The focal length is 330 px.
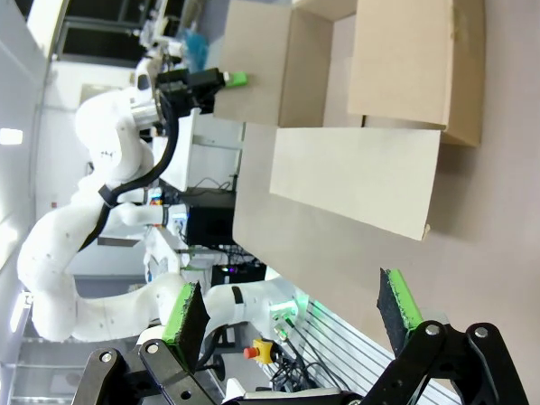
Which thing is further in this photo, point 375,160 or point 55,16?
point 55,16

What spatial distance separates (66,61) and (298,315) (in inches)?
223.42

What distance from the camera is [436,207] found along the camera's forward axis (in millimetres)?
426

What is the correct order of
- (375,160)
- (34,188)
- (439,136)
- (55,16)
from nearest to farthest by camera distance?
1. (439,136)
2. (375,160)
3. (55,16)
4. (34,188)

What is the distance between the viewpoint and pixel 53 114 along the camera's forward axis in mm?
4463

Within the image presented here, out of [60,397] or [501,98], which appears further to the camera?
[60,397]

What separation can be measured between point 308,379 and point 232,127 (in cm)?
261.4

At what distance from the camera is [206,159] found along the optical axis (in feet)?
10.804

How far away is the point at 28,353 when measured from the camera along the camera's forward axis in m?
2.690

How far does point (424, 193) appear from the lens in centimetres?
32.9

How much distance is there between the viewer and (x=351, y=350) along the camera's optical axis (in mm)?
716

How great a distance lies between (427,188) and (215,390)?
334.6 cm

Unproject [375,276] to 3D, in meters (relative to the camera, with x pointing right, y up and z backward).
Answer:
(0.176, -0.123, -0.521)

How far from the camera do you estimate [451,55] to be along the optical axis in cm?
29.7

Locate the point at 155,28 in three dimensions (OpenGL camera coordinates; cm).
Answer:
(-169.7, 256.9, -418.8)

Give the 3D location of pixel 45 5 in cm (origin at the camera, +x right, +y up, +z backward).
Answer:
(-339.2, 296.4, -344.5)

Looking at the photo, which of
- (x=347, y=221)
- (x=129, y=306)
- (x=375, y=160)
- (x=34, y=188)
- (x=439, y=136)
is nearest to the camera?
(x=439, y=136)

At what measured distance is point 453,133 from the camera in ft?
1.051

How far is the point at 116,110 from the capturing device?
0.550 m

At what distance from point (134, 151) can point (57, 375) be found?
3.398 metres

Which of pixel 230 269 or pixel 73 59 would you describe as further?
pixel 73 59

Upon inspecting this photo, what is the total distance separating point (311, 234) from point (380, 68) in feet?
1.304

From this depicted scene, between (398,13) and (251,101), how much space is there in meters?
0.328
